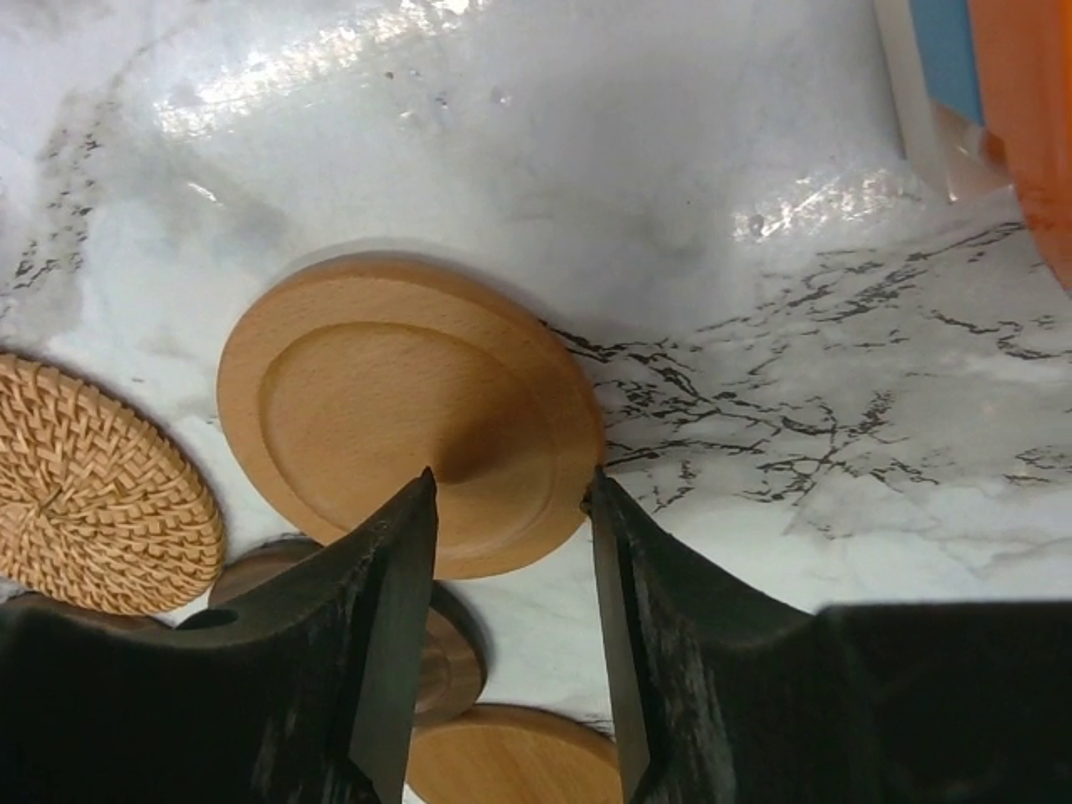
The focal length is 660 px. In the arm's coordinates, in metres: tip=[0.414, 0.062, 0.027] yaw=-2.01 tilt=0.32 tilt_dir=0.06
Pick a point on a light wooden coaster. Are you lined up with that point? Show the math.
Light wooden coaster: at (377, 369)
Going straight down, the gripper lands at: (518, 476)
Gap right in the picture ≈ -0.030 m
Gap up in the picture ≈ 0.028 m
Picture right, in the arm's axes = (cos(yaw), sin(yaw)) = (cos(-2.01), sin(-2.01)) = (-0.425, -0.905)
Picture up, in the arm's axes = (-sin(yaw), cos(yaw)) = (0.905, -0.425)
Move = gap right · picture right + gap up · picture up = -0.030 · (-0.425, -0.905) + 0.028 · (0.905, -0.425) = (0.038, 0.015) m
Target = tip + move = (0.414, 0.062) + (0.038, 0.015) = (0.452, 0.077) m
Distance to move = √(0.038² + 0.015²) = 0.041 m
Lined up (within 0.02 m)? 0.041 ≥ 0.02, so no
